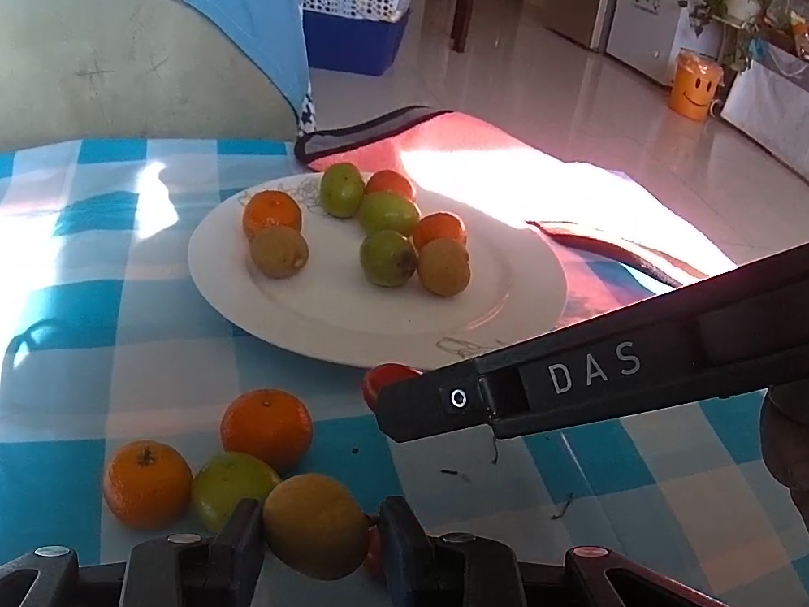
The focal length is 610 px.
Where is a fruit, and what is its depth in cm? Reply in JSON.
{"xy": [314, 525], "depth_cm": 13.3}
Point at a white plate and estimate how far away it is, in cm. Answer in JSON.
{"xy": [323, 313], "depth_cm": 29.0}
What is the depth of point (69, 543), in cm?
19.4
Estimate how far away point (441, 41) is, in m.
2.21
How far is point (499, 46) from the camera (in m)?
2.30
